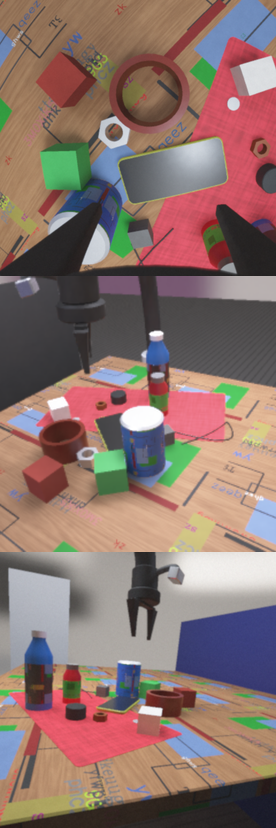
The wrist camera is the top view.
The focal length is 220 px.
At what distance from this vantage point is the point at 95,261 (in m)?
0.23

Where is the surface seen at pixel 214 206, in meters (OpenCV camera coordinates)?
(0.115, 0.105, 0.317)

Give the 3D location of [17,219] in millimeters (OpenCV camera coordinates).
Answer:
(-226, 149, 355)

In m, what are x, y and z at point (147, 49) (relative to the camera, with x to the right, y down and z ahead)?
(0.011, -0.119, 0.285)

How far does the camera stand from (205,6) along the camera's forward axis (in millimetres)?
266

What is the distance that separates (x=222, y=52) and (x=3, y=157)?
1.255 ft

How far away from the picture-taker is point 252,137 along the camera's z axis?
293 millimetres

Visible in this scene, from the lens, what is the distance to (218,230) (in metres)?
0.29

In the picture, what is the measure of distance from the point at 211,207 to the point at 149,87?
0.662 ft

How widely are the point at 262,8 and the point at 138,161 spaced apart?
0.965ft

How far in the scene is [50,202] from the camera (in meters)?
0.34

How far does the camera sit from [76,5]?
0.922 feet

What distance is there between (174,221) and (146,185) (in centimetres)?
7.8

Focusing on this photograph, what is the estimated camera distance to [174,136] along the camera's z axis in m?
0.30

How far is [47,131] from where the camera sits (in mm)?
318

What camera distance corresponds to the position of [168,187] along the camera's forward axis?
0.31 metres
